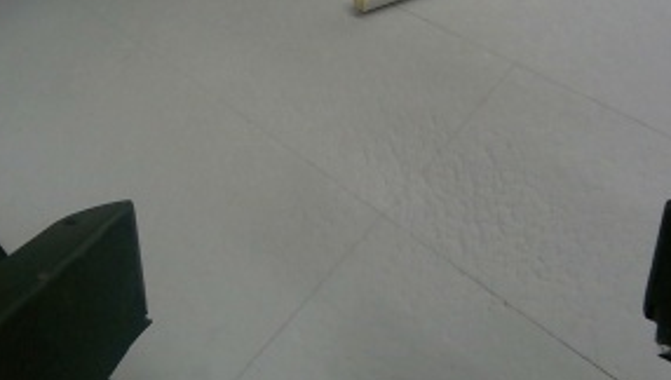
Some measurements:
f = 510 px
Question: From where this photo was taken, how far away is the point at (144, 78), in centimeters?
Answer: approx. 25.3 centimeters

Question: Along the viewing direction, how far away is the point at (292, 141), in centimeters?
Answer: approx. 21.9 centimeters

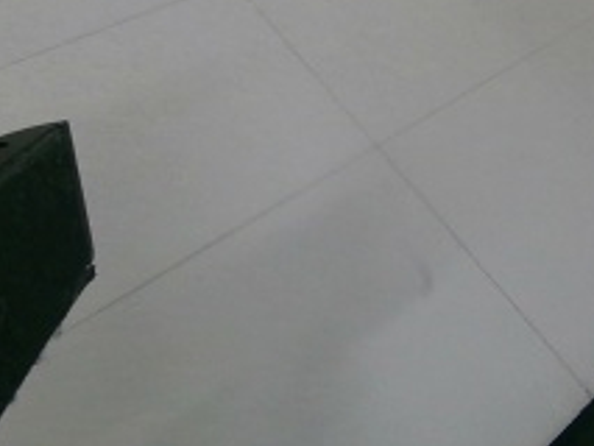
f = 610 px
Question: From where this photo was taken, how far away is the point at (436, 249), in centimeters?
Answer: approx. 20.0 centimeters

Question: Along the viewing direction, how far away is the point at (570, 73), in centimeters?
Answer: approx. 24.4 centimeters

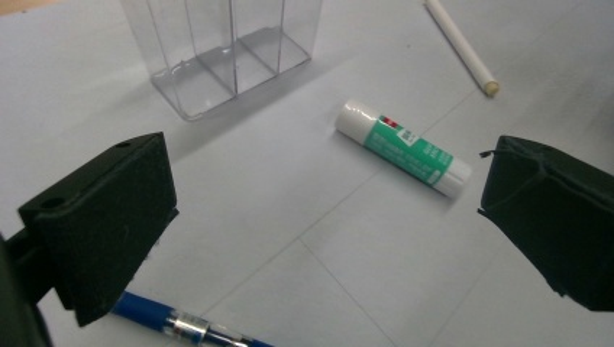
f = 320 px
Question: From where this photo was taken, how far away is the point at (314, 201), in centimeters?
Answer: approx. 20.7 centimeters

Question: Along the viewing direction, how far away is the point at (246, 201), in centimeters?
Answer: approx. 20.1 centimeters

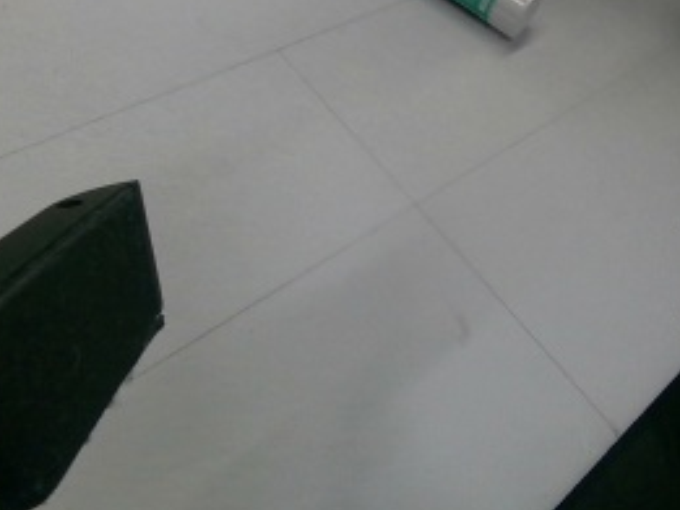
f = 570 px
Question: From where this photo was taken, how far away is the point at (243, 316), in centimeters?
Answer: approx. 18.6 centimeters

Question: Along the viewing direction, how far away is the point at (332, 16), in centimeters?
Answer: approx. 25.8 centimeters

